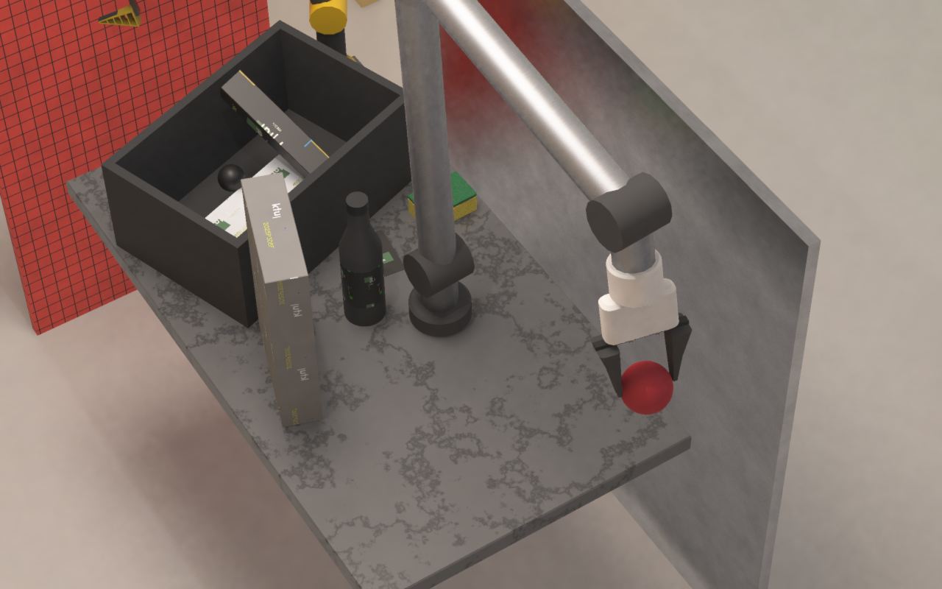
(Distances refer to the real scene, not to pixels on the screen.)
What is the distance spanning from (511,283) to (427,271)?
7.93 inches

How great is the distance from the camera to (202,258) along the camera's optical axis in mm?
3211

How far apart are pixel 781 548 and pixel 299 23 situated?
5.125ft

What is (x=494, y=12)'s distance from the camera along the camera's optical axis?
3478mm

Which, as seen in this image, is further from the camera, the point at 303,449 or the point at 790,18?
the point at 790,18

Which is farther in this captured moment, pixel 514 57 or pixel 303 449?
pixel 303 449

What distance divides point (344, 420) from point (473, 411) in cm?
17.7

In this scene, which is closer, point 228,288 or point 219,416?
point 228,288

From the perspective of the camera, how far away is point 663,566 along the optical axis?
3796mm

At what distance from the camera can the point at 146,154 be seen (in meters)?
3.288

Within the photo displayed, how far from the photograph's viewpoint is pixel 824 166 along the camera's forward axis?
14.413 feet

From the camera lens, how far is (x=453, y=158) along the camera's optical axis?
12.711ft

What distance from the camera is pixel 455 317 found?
3.218 metres

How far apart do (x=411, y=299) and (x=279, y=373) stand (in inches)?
10.79

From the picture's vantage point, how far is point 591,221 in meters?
2.660

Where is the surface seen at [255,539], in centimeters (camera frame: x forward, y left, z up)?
(384.2, 36.2, -41.0)

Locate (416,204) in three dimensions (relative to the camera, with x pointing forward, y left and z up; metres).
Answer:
(3.082, 0.074, 0.121)
